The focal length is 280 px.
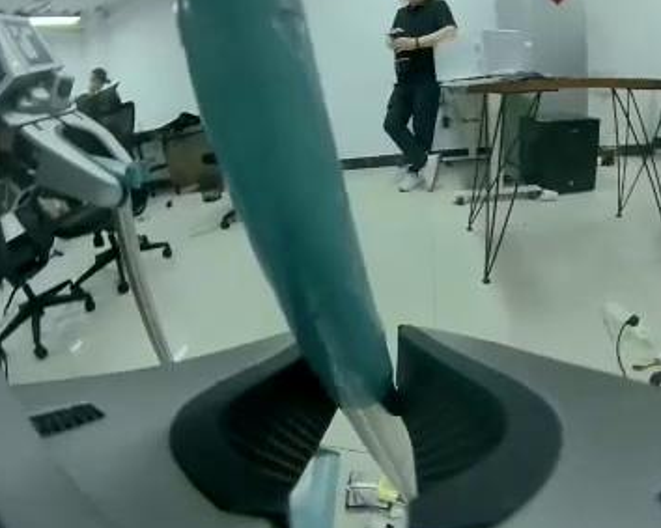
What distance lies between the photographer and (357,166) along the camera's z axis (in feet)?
9.012

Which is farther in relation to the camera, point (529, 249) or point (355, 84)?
point (355, 84)

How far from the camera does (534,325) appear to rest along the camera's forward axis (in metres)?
0.801

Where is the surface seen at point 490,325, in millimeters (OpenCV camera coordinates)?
(516, 226, 868)

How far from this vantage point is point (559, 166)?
1303 millimetres

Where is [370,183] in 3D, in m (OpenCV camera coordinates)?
(0.328, -0.660, 2.262)

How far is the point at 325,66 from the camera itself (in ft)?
7.412

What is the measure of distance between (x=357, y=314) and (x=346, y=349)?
0.012 m

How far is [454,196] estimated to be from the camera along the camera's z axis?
64.36 inches

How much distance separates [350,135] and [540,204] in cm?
188.3

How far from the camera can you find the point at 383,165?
265.0cm

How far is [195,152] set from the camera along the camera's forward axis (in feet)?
9.240

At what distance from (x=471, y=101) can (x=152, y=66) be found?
3806 millimetres

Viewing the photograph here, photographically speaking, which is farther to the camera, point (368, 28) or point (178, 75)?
point (178, 75)

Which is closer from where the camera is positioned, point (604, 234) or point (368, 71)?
point (604, 234)

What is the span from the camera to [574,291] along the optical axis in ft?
2.744

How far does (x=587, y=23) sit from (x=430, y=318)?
2675 millimetres

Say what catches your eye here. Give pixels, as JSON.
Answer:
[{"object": "broom handle", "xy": [273, 118]}, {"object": "trash", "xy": [376, 493]}]
